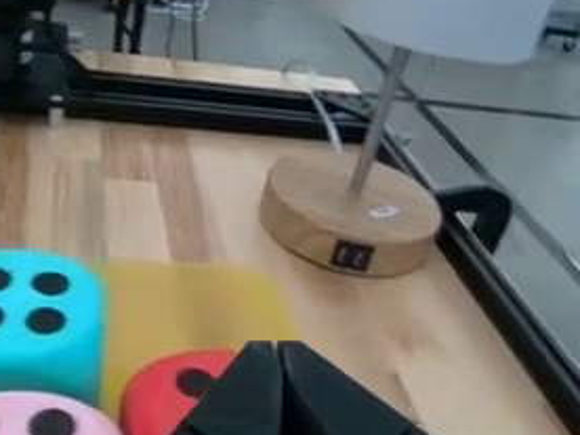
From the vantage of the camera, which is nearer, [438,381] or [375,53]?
[438,381]

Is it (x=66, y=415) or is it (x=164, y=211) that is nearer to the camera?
(x=66, y=415)

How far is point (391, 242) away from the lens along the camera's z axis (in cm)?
50.5

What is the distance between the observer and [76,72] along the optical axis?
2.099ft

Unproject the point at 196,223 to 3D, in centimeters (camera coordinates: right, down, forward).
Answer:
(-7.3, 0.5, 52.1)

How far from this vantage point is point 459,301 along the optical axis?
518 millimetres

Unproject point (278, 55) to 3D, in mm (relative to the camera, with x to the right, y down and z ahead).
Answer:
(-65, -763, 3293)

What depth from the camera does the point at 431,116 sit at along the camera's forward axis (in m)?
3.208

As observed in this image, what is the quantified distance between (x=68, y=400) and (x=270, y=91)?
52.8cm

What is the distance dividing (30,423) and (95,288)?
8.0 cm

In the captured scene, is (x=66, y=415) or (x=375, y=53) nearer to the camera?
(x=66, y=415)

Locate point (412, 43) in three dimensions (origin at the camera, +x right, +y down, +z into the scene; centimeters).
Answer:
(7.1, -10.3, 42.2)

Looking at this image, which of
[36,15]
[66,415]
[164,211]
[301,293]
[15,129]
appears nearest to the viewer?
[66,415]

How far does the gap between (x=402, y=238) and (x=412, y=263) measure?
27 mm

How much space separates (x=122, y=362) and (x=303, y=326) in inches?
4.95

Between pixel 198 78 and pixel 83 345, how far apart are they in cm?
52.3

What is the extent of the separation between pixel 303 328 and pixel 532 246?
7.059ft

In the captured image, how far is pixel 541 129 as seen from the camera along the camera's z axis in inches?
135.32

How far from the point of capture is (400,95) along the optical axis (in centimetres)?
326.7

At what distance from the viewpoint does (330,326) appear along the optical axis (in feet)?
1.499

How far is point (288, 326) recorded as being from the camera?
1.463ft

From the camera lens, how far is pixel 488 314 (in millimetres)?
509

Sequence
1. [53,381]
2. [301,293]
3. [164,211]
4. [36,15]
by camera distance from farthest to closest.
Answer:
[36,15], [164,211], [301,293], [53,381]
